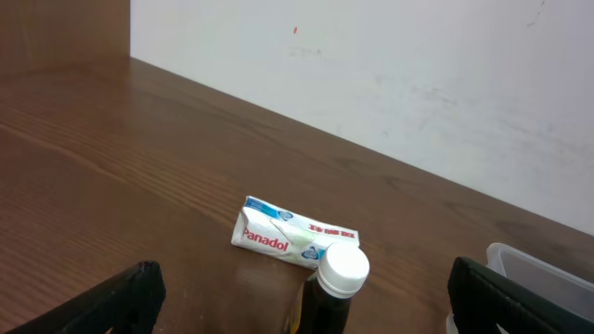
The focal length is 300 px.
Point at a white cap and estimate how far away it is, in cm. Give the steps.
Location: (343, 269)
Edge pixels: (330, 294), (355, 245)
Size in the image = √((355 − 330)² + (294 − 245)²) = 55 px
Actual size ≈ 3.4 cm
Distance from the camera = focal length × actual size / size in the image = 300 × 3.4 / 55 = 18.5 cm
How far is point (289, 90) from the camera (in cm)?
61.8
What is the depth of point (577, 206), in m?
0.564
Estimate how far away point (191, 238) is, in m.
0.309
